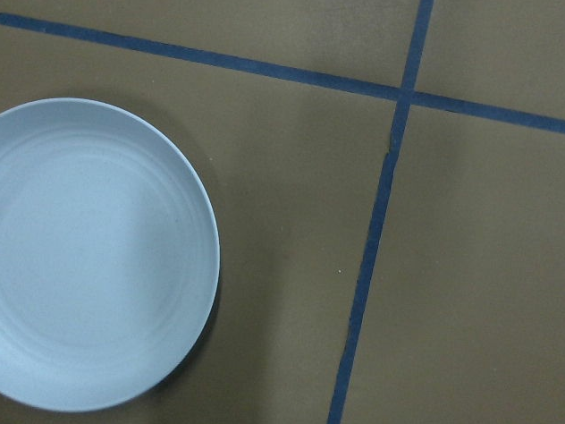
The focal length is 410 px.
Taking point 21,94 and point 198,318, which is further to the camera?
point 21,94

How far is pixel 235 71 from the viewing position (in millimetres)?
317

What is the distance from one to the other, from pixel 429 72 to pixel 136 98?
225 mm

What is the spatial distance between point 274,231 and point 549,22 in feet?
0.843

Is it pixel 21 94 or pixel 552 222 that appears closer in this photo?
pixel 552 222

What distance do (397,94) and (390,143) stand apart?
1.47 inches

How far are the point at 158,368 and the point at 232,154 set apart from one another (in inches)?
6.69

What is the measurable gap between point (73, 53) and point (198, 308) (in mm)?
222

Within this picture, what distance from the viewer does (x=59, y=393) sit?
12.25 inches

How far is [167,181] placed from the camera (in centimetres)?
31.2

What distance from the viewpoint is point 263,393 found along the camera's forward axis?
32.1 centimetres

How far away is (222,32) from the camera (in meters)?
0.317

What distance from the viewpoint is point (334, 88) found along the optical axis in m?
0.313

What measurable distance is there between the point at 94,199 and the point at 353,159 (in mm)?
201

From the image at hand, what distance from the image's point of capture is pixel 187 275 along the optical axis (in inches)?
12.37

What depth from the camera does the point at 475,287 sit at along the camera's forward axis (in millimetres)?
311

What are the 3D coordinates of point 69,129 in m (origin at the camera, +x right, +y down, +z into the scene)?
(-0.159, -0.062, 0.309)

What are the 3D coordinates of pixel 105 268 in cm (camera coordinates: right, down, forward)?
(-13.7, 4.4, 32.1)

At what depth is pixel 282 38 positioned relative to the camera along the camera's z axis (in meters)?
0.315

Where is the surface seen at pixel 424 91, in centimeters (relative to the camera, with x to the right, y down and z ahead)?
(10.6, -9.0, 31.0)
